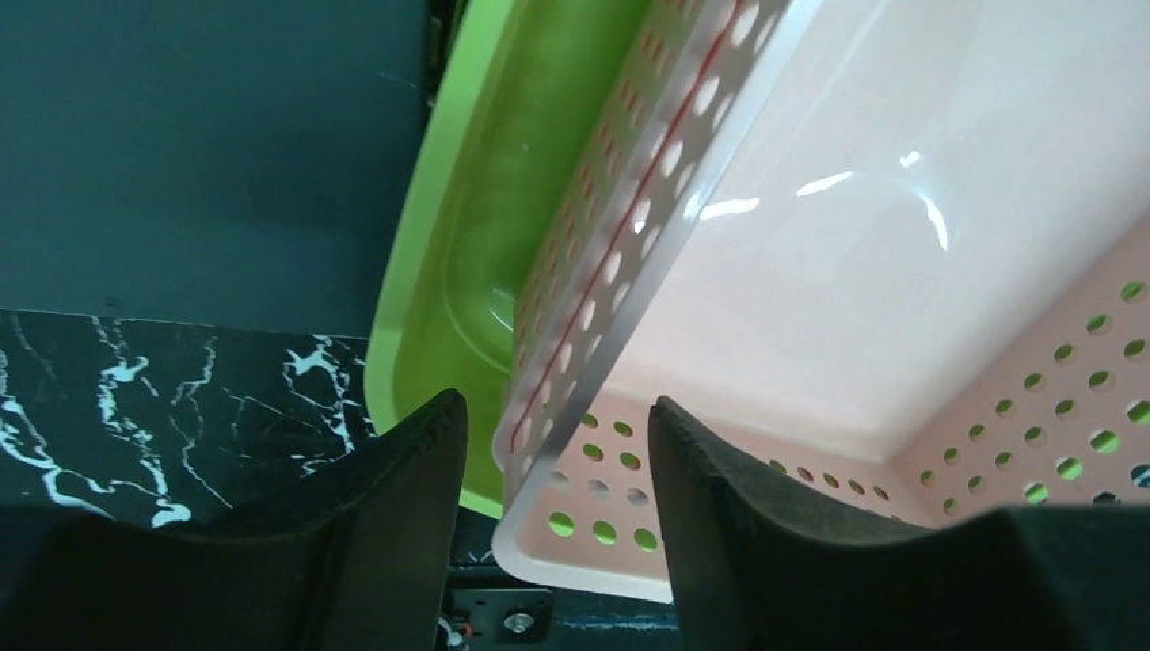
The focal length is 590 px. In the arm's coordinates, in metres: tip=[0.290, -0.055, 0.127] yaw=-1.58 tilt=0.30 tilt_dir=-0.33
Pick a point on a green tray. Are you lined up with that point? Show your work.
Green tray: at (540, 48)
Going straight down, the gripper lands at: (555, 401)
Gap right in the image ≈ 0.003 m
Gap up in the image ≈ 0.069 m
Image right, in the arm's axes = (cos(yaw), sin(yaw)) = (cos(-1.58), sin(-1.58)) = (-0.009, -1.000)
Image up, in the arm's axes = (-sin(yaw), cos(yaw)) = (1.000, -0.009)
Move = gap right × image right + gap up × image up = 0.003 × (-0.009, -1.000) + 0.069 × (1.000, -0.009) = (0.069, -0.004) m
Goal = tip + move = (0.290, -0.055) + (0.069, -0.004) = (0.359, -0.059) m
Distance to move = √(0.069² + (-0.004)²) = 0.069 m
Lined up (within 0.02 m)? 0.069 ≥ 0.02, so no
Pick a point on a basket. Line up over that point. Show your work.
Basket: at (844, 258)
Going straight down, the gripper lands at: (555, 401)
Gap right in the image ≈ 0.106 m
Gap up in the image ≈ 0.006 m
Image right, in the arm's axes = (cos(yaw), sin(yaw)) = (cos(-1.58), sin(-1.58)) = (-0.009, -1.000)
Image up, in the arm's axes = (-sin(yaw), cos(yaw)) = (1.000, -0.009)
Move = gap right × image right + gap up × image up = 0.106 × (-0.009, -1.000) + 0.006 × (1.000, -0.009) = (0.005, -0.106) m
Goal = tip + move = (0.290, -0.055) + (0.005, -0.106) = (0.295, -0.161) m
Distance to move = √(0.005² + (-0.106)²) = 0.106 m
Lined up already (within 0.02 m)? 0.106 ≥ 0.02, so no
